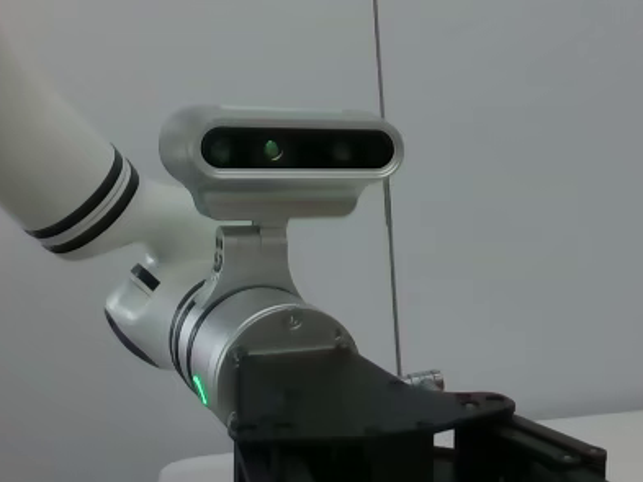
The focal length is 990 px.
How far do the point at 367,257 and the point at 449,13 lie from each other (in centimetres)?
21.0

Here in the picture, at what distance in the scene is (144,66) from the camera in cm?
79.7

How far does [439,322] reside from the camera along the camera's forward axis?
826mm

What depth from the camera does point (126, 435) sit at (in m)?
0.83

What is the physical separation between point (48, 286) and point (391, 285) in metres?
0.28

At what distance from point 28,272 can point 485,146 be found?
0.38 meters

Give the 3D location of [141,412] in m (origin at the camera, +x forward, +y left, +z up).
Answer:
(0.825, 0.146, -0.139)

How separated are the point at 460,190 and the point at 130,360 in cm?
30.3

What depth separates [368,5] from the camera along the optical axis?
31.24 inches

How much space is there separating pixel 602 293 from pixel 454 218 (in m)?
0.14

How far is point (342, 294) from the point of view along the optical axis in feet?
2.68

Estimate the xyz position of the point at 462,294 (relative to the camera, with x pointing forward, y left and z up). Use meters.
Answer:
(0.824, -0.117, -0.045)

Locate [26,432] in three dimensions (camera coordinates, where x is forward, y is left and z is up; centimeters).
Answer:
(82.5, 23.6, -15.3)

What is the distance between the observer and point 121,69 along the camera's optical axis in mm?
797

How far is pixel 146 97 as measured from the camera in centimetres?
80.0

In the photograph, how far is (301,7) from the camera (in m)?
0.79

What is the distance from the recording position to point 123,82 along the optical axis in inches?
31.42

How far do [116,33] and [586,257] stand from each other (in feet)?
1.39
